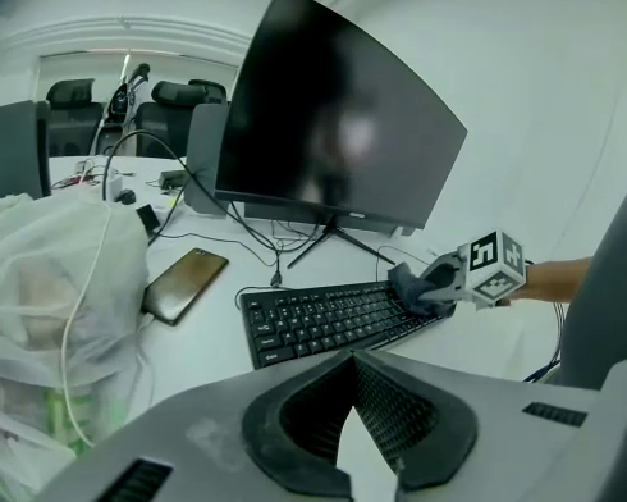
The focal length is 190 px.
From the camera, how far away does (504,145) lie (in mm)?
560

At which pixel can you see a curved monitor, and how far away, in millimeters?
[330, 122], 316 millimeters

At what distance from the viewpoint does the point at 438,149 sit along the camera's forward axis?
43.4 cm

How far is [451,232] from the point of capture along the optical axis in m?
0.817

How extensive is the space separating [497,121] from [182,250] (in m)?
1.292

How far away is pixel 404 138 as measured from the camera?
1.266 ft

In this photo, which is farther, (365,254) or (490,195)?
(490,195)

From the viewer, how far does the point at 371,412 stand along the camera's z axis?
3.09 inches

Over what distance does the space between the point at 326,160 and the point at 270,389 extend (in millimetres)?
372

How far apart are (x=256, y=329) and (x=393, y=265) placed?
43.4 centimetres

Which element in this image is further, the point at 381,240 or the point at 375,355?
the point at 381,240

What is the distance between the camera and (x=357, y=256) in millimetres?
510

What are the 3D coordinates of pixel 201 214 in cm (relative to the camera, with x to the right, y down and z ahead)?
(-28.4, -9.2, 46.6)

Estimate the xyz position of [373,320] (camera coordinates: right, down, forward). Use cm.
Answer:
(9.5, 11.5, 29.4)

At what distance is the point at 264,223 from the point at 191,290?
28.3 cm

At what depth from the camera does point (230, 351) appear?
218mm

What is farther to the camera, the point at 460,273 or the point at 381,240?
the point at 381,240

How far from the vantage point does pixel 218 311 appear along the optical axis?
26.1 centimetres
